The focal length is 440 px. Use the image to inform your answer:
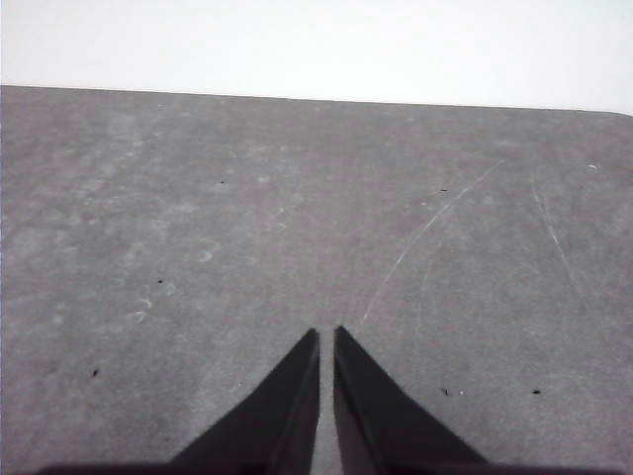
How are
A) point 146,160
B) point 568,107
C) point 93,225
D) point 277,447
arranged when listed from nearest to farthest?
point 277,447, point 93,225, point 146,160, point 568,107

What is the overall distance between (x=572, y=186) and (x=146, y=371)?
18.04 inches

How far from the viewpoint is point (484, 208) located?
439mm

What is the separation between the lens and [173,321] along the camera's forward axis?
0.948ft

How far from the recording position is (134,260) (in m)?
0.34

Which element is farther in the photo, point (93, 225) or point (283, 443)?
point (93, 225)

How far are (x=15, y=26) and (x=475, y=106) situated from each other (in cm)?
69.9

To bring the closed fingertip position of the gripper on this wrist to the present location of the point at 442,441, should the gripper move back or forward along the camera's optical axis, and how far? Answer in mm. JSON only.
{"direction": "back", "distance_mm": 52}

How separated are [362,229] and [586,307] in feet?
0.59

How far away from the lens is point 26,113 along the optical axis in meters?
0.59

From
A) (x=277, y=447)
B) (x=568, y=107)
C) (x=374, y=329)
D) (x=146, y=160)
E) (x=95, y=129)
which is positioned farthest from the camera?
(x=568, y=107)

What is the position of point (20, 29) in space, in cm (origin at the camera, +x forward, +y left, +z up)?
(64.5, 44.2, 30.1)

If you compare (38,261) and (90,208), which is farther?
(90,208)

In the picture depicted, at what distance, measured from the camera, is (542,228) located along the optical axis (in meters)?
0.41

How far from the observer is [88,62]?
0.67 m

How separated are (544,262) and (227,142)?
371 millimetres

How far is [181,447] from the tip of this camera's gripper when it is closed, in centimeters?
14.0

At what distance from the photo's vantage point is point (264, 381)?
92 millimetres

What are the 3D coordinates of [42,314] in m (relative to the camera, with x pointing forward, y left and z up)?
(0.286, 0.180, -0.050)

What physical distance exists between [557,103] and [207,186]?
57.5 cm

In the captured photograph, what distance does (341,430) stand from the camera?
110mm

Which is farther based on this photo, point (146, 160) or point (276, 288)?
point (146, 160)

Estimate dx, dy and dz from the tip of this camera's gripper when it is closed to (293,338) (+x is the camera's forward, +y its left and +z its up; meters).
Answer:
(0.158, 0.021, -0.035)

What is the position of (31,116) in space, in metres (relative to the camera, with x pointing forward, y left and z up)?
(0.577, 0.378, 0.155)

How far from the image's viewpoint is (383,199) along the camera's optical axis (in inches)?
17.46

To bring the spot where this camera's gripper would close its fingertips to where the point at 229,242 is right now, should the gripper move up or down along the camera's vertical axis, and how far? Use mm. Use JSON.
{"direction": "up", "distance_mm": 24}

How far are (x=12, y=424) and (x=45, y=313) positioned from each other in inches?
3.23
